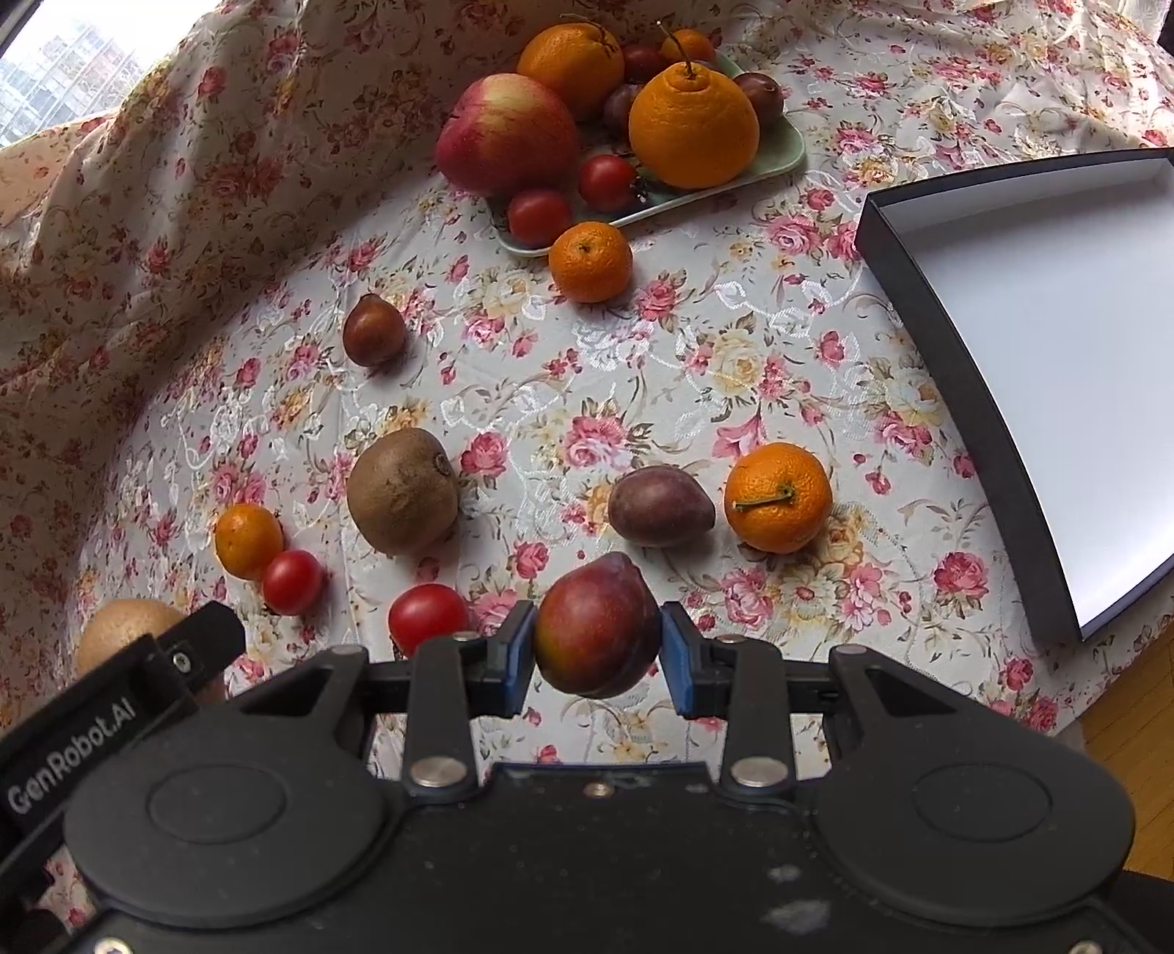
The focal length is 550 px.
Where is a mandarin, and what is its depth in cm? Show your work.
Location: (776, 492)
Edges: (753, 450), (801, 546)
Apparent size = √((801 − 753)² + (546 − 450)²) = 107 px
True size ≈ 4.2 cm
Distance from the camera = focal length × true size / apparent size = 550 × 4.2 / 107 = 21.6 cm
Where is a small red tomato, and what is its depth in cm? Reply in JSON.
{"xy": [291, 584], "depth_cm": 24.1}
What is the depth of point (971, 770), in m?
0.048
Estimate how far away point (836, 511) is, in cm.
22.1
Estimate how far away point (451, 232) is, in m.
0.301
